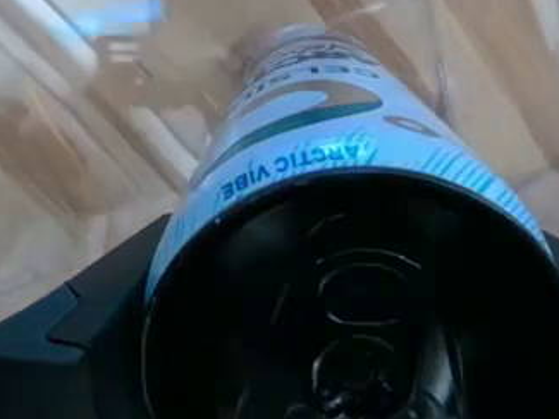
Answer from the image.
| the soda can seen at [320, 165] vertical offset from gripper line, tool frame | Up 3 cm. |
